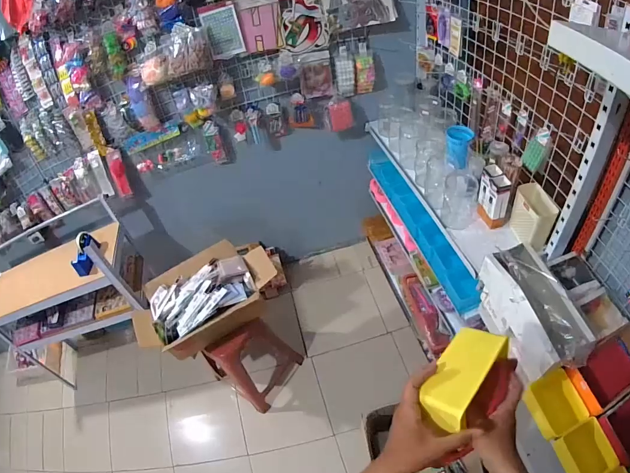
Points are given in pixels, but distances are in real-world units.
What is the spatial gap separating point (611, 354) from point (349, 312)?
1225 mm

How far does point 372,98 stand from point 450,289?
84.0 cm

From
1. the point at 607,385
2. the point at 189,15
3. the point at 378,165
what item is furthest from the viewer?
the point at 378,165

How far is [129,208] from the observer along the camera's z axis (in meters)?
1.48

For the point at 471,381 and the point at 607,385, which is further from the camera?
the point at 607,385

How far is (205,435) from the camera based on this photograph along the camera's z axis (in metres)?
1.48

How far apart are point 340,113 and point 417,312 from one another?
0.88 meters

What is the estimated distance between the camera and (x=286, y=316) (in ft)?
6.06

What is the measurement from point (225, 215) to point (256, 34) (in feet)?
2.82

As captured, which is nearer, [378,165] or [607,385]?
[607,385]

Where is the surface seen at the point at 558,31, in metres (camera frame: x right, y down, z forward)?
(0.344, -0.311, 0.395)

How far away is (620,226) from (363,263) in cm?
131.4

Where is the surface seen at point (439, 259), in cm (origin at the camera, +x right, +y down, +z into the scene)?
(41.3, 7.6, 117.7)

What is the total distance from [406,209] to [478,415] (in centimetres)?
96.6

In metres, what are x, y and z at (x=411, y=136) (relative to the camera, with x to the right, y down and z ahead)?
(0.321, -0.343, 1.189)

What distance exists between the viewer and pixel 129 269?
147.4 centimetres

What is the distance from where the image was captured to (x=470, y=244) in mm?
934

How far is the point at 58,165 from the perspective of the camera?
1290 millimetres

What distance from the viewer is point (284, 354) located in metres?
1.67

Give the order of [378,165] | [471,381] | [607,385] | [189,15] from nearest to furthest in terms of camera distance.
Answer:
[471,381], [607,385], [189,15], [378,165]

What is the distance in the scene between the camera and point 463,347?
18.42 inches

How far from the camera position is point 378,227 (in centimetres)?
185.8
